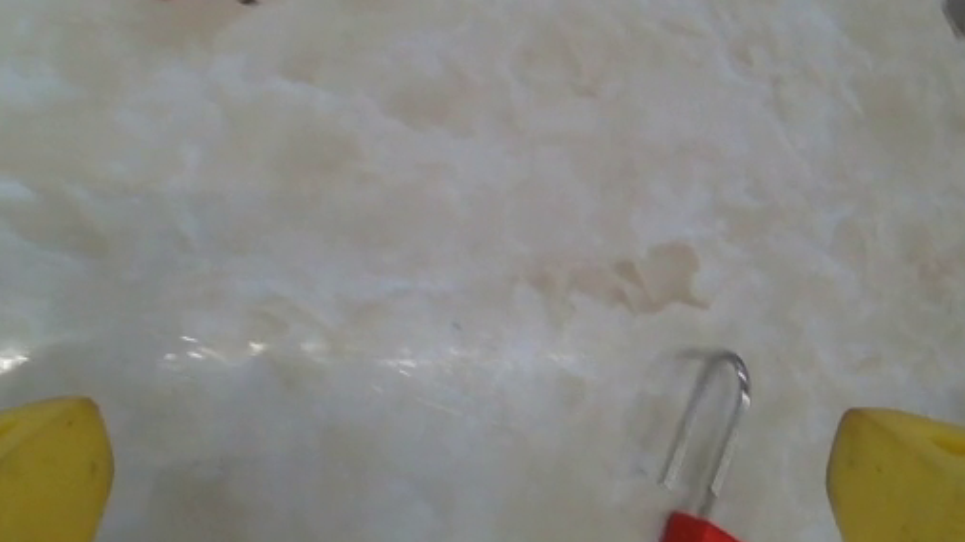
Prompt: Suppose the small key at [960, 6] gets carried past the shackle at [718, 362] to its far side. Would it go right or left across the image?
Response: left

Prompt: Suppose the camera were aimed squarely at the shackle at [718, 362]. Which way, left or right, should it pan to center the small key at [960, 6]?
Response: right

